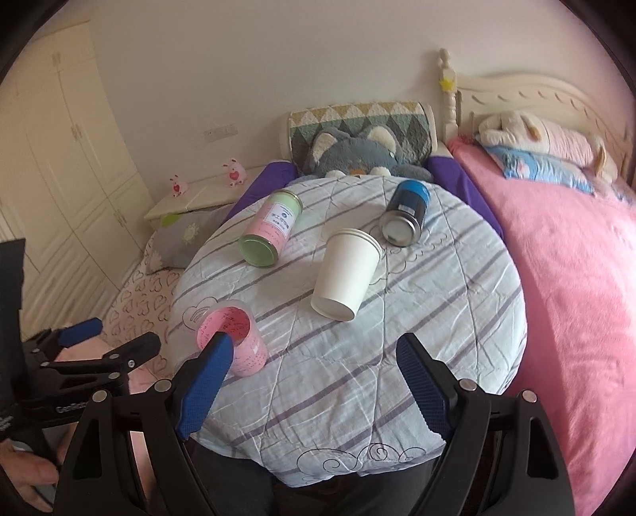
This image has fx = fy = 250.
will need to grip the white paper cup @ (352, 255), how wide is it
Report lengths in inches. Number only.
2.3
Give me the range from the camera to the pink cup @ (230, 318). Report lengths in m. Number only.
0.253
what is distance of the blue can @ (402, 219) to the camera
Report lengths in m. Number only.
0.314
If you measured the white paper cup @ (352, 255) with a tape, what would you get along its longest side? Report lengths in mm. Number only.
108
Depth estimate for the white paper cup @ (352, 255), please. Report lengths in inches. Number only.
10.8
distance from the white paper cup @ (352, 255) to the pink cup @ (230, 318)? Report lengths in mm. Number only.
152
